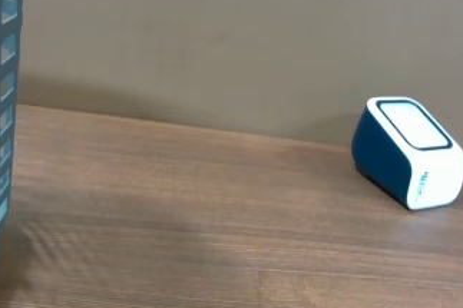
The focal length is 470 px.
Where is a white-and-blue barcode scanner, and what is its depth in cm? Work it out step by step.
Position in the image: (409, 156)
Endpoints: (361, 117), (459, 190)
Apparent size = sqrt((459 - 361)^2 + (190 - 117)^2) = 122 px
Real size ≈ 13.6 cm
Depth = focal length * real size / apparent size = 470 * 13.6 / 122 = 52.4 cm
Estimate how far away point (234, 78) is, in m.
0.60
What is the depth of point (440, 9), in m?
0.56
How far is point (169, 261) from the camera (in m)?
0.38
